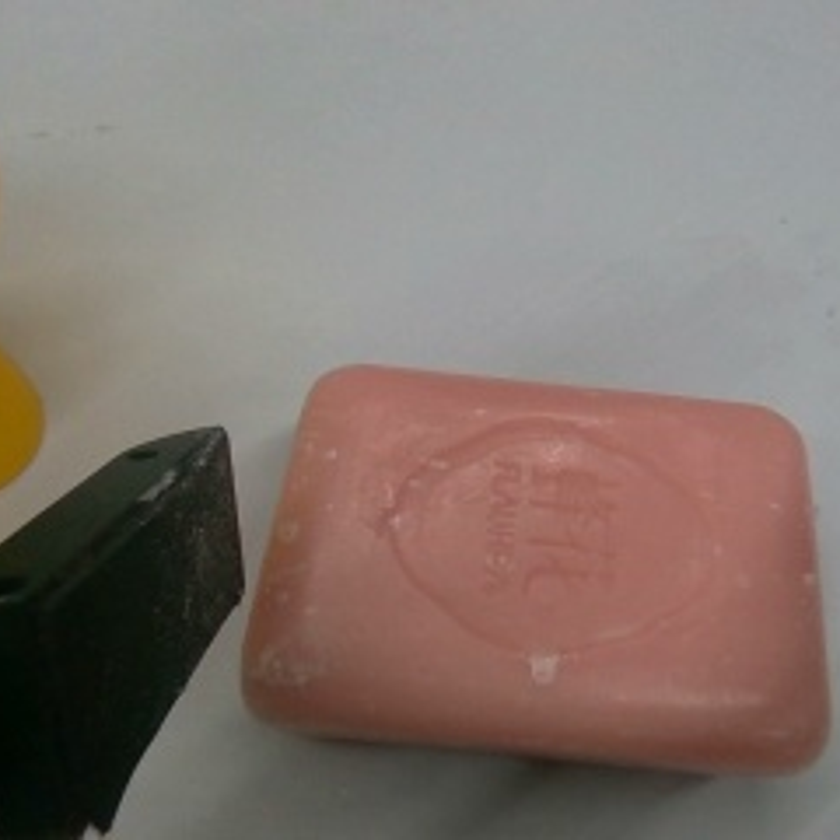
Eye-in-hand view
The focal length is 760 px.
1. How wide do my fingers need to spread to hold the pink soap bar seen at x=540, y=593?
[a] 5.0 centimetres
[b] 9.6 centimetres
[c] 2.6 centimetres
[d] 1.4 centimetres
a
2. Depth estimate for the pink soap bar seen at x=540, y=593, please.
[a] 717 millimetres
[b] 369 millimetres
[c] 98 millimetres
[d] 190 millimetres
c
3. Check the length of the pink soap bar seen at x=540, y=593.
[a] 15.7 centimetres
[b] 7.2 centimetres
b
